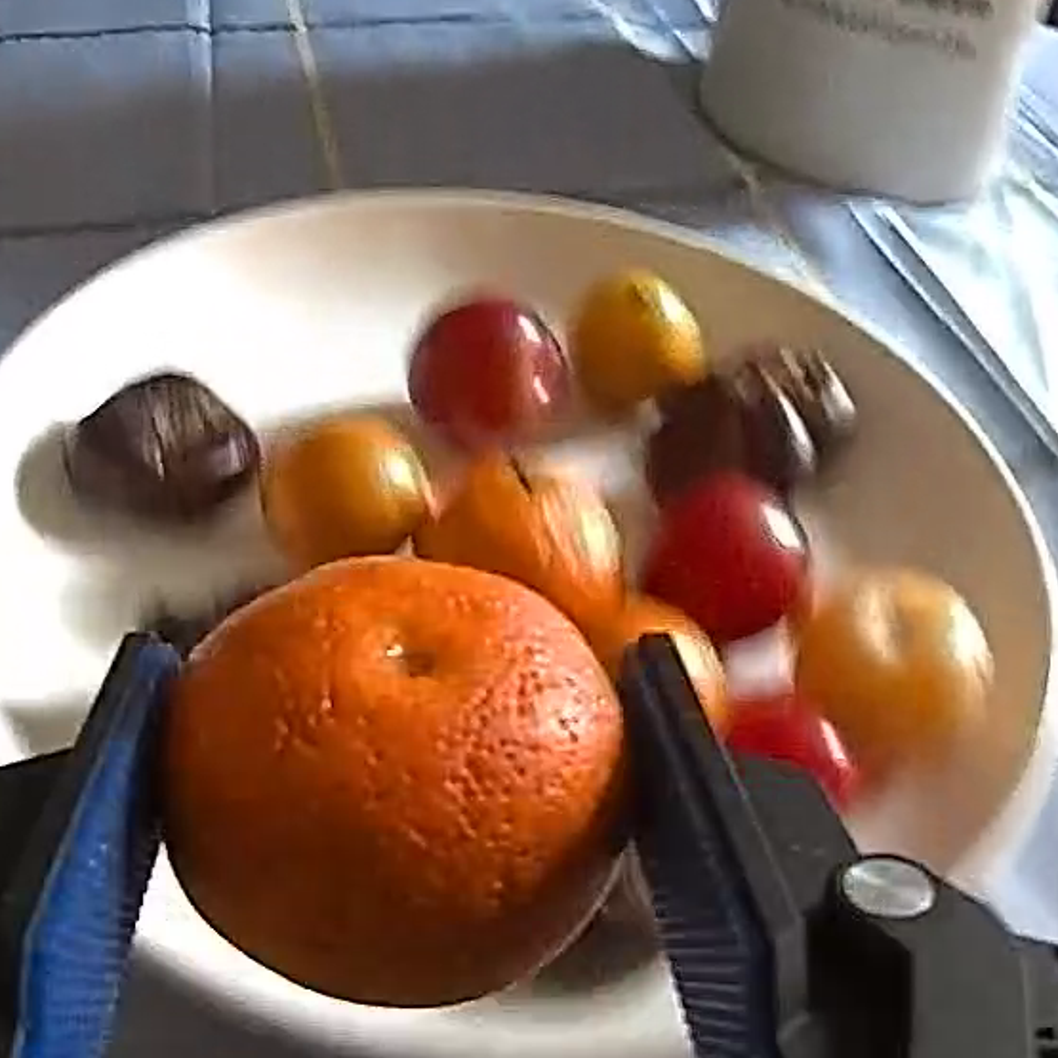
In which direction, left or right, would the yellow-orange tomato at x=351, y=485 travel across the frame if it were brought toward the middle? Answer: right
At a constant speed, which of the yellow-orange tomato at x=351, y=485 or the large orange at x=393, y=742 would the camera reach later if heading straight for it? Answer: the yellow-orange tomato
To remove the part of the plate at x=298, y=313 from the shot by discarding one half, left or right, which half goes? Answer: left
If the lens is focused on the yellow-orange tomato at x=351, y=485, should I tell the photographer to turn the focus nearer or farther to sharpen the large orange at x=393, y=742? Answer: nearer
